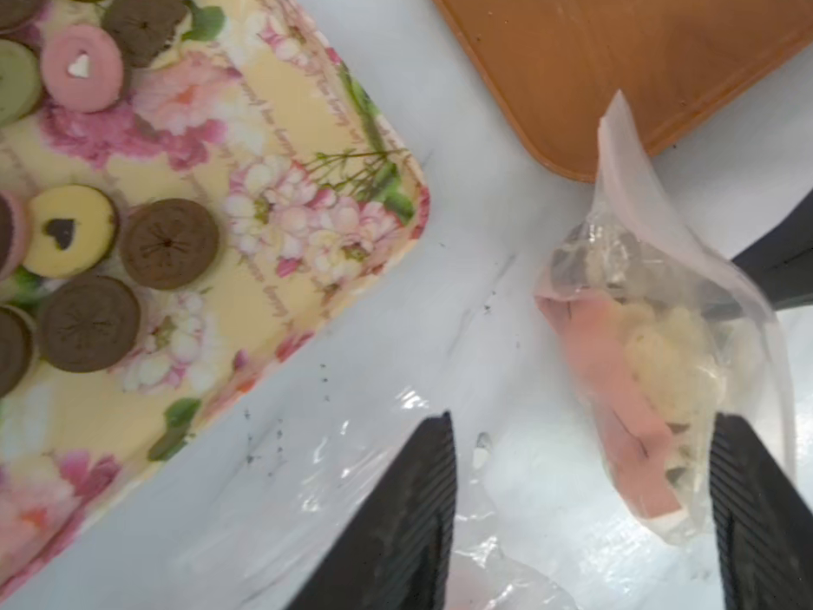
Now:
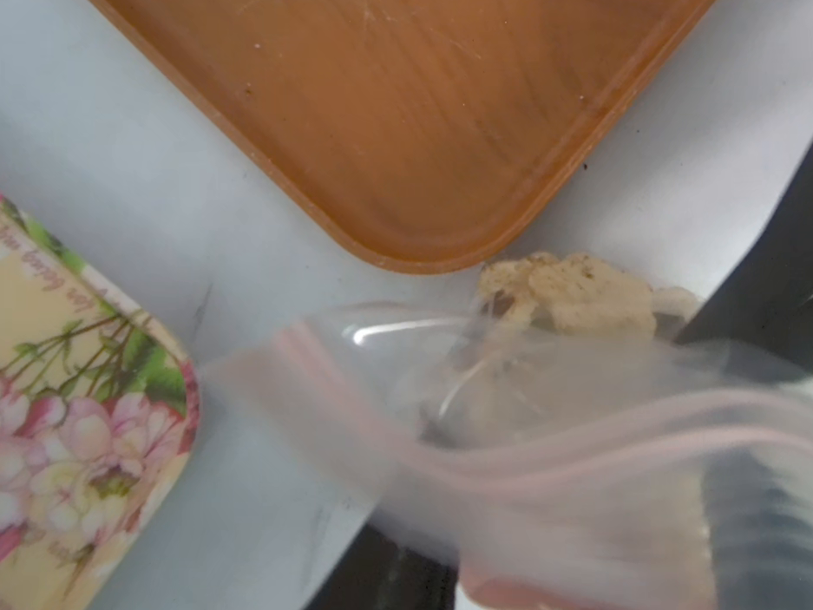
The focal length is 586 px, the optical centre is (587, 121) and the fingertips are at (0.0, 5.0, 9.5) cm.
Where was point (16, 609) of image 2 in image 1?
[286, 308]
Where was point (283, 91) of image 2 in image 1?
[500, 44]
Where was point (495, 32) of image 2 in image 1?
[636, 46]
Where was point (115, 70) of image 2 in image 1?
[402, 4]
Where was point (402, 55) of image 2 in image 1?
[576, 43]
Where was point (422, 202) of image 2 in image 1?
[571, 136]
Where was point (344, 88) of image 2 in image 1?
[537, 52]
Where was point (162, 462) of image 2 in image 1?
[391, 245]
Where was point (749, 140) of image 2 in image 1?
[771, 183]
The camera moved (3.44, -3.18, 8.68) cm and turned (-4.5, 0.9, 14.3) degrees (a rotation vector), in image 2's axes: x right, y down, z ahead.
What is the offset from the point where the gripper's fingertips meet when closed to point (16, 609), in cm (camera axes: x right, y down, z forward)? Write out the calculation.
In image 1: (286, 308)
Lens distortion: small
Without the rotation = (286, 308) rotated by (4.5, -0.9, -14.3) degrees = (331, 328)
Disparity in x = 331 - 16 = 315 px
Pixels from centre = 331 - 587 = -256 px
Depth = (focal length * move right - pixels from centre * move ahead) / disparity = (586 * 3.44 - (-256) * 8.68) / 315 = (2015.84 - (-2222.08)) / 315 = 4237.92 / 315 = 13.5 cm
Right of the camera ~ -13.2 cm
Down from the camera ~ 10.6 cm
Offset = (right, down, depth) - fingertips = (-13.2, 10.6, 13.5) - (0.0, 5.0, 9.5) = (-13.2, 5.6, 4.0) cm
Between the fingers? no
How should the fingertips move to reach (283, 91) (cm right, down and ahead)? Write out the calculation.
In image 1: (500, 44)
Lens distortion: small
Without the rotation = (500, 44) rotated by (4.5, -0.9, -14.3) degrees = (467, 22)
Disparity in x = 467 - 283 = 184 px
Pixels from centre = 467 - 587 = -120 px
Depth = (focal length * move right - pixels from centre * move ahead) / disparity = (586 * 3.44 - (-120) * 8.68) / 184 = (2015.84 - (-1041.6)) / 184 = 3057.44 / 184 = 16.6 cm
Right of the camera = (x - centre x) * depth / focal length = (283 - 587) * 16.6 / 586 = -8.6 cm
Down from the camera = (y - centre y) * depth / focal length = (91 - 121) * 16.6 / 586 = -0.8 cm
Offset = (right, down, depth) - fingertips = (-8.6, -0.8, 16.6) - (0.0, 5.0, 9.5) = (-8.6, -5.8, 7.1) cm
Between the fingers? no
